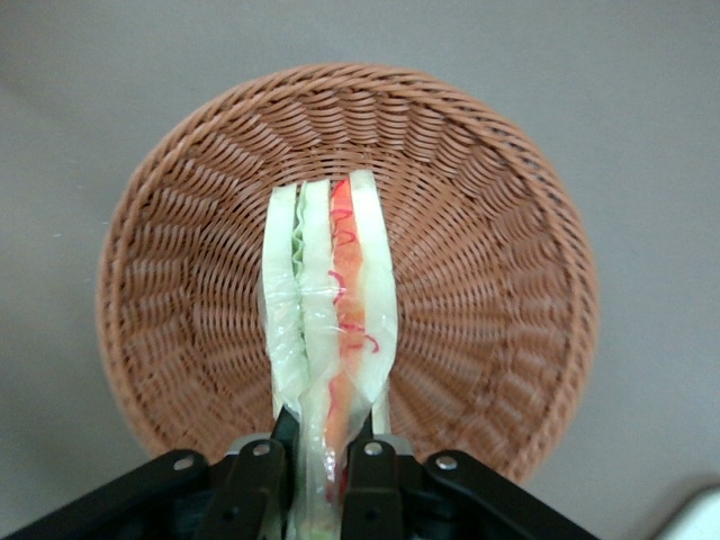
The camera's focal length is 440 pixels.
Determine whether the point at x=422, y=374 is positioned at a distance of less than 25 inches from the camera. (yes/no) yes
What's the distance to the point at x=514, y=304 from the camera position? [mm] 286 millimeters
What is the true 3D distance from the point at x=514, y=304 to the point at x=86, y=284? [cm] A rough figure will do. 30 centimeters
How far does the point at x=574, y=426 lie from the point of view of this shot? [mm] 320 millimeters
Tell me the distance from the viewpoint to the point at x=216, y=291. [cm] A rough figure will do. 30 centimeters
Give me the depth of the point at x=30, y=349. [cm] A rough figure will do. 32 centimeters
